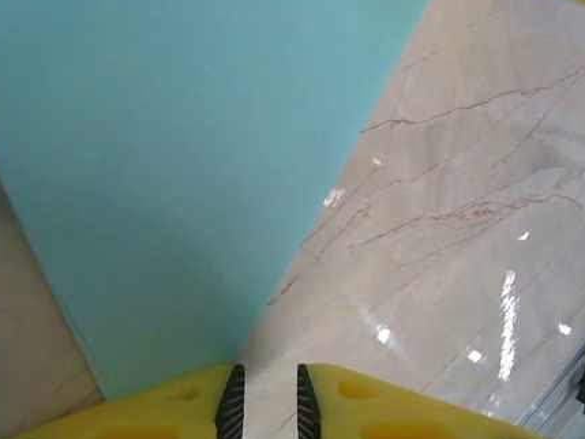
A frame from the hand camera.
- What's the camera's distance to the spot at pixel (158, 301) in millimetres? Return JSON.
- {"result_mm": 76}
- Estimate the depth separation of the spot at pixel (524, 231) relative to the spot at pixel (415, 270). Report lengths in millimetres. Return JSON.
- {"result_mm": 33}
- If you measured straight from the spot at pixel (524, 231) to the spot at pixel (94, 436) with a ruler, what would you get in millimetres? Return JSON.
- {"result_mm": 129}
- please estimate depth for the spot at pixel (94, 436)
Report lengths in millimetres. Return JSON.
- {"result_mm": 67}
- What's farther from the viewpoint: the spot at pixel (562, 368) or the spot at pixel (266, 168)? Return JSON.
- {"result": "spot at pixel (562, 368)"}
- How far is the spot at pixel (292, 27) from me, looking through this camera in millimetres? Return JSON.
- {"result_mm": 70}
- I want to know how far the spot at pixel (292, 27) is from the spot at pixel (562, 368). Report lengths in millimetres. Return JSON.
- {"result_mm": 251}
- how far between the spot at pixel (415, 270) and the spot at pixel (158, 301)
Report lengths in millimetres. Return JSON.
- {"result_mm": 66}
